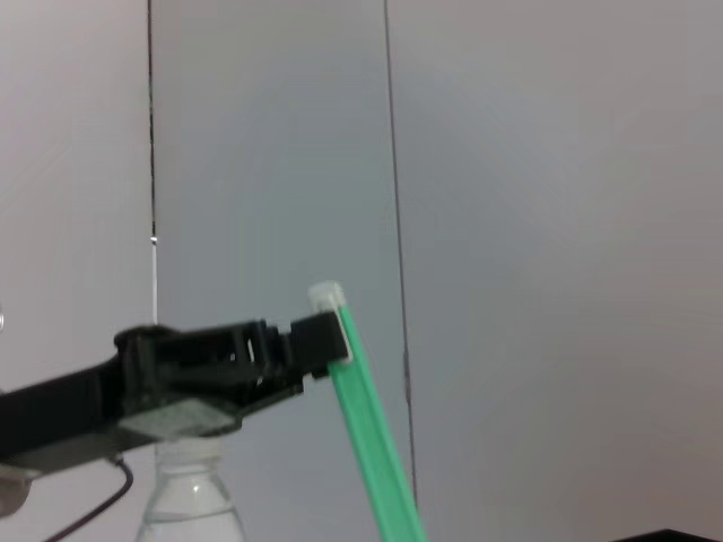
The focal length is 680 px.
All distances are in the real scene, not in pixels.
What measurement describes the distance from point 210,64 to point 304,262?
306mm

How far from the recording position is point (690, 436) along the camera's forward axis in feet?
1.556

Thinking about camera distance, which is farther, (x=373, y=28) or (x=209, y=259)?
(x=209, y=259)

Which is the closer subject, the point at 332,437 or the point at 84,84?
the point at 332,437

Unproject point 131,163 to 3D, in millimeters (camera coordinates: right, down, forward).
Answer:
(-312, -144, 903)

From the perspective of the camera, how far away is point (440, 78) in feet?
2.069

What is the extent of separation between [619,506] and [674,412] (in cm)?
8.2

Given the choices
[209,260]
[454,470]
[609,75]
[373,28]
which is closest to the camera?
[609,75]

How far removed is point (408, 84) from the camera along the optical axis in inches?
25.80

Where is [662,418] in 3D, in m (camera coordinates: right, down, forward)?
(0.207, 0.103, 0.487)

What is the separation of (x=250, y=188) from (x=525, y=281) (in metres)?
0.373

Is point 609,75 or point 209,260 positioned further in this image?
point 209,260

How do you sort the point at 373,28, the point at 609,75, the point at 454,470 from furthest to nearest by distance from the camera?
the point at 373,28
the point at 454,470
the point at 609,75

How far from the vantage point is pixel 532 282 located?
0.558 meters

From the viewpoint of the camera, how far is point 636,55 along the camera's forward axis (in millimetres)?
513

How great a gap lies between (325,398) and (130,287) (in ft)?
1.103

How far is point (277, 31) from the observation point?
0.782m

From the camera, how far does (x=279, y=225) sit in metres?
0.762

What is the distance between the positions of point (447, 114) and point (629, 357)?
0.266m

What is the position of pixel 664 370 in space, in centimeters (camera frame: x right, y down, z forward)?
(20.9, 7.0, 48.8)

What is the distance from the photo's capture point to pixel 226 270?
32.19 inches

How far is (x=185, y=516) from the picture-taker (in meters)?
0.342

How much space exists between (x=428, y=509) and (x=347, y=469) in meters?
0.100
